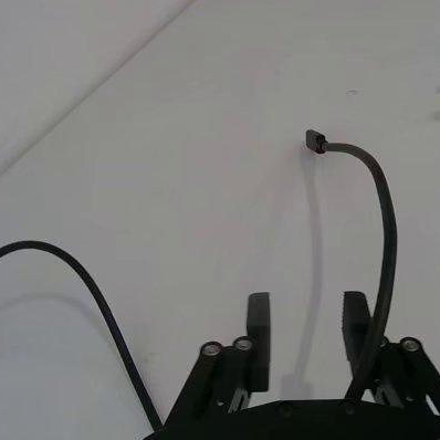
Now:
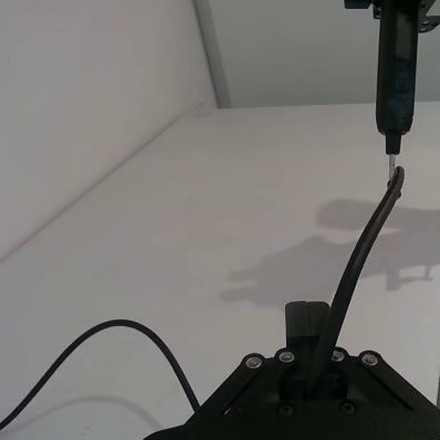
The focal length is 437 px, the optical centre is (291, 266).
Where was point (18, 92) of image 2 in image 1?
out of view
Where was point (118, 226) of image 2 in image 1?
[211, 57]
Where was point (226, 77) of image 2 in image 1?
out of view
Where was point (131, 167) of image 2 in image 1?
out of view
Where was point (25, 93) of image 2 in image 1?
out of view
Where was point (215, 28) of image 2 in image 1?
out of view
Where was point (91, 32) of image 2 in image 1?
out of view
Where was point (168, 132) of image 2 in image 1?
out of view
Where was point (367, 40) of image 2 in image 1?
out of view
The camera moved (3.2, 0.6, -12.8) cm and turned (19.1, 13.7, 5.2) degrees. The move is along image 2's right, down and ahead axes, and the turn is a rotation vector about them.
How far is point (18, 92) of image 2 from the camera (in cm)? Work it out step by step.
In image 1: out of view, so can't triangulate
Depth by eye ≈ 50.4 cm
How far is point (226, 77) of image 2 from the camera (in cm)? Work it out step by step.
In image 1: out of view, so can't triangulate
Depth by eye ≈ 87.1 cm
